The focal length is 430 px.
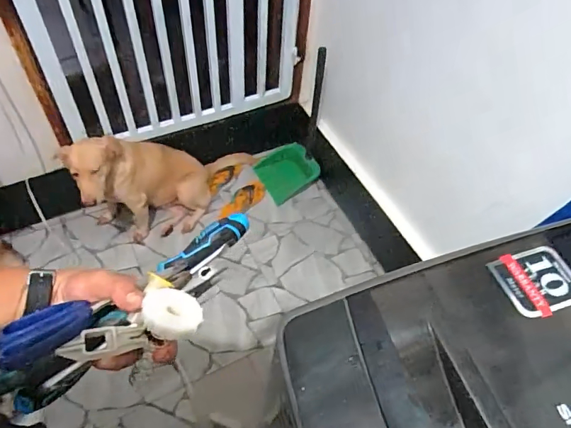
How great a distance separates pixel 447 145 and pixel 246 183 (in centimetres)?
87.9

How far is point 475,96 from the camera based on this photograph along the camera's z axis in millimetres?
1700

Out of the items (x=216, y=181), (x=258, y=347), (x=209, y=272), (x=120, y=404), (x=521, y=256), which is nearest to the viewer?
(x=209, y=272)

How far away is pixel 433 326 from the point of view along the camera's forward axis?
55.4 cm

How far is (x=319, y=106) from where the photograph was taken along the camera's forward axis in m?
1.836

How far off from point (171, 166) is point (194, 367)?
2.445ft

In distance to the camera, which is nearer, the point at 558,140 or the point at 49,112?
the point at 49,112

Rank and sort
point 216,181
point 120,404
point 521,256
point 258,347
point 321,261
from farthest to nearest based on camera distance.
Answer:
point 216,181, point 321,261, point 258,347, point 120,404, point 521,256

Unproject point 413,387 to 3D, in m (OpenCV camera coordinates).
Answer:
(0.151, 0.205, 0.514)

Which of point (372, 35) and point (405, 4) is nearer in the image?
point (405, 4)

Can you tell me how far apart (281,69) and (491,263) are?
1381 mm

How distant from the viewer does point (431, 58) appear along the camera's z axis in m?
1.626

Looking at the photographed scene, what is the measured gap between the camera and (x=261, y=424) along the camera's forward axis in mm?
1314

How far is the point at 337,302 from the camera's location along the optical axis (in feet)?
1.827

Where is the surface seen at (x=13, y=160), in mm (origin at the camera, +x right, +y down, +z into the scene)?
(-920, -181, 1468)

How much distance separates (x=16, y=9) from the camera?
1.107 metres

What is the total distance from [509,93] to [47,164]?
1.700 m

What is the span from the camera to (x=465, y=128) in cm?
181.0

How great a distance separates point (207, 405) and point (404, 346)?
0.997 meters

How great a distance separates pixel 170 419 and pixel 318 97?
4.457ft

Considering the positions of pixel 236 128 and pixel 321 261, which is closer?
pixel 321 261

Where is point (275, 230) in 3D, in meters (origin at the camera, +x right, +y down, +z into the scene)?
(-0.039, 0.067, 1.755)

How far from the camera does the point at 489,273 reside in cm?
56.9
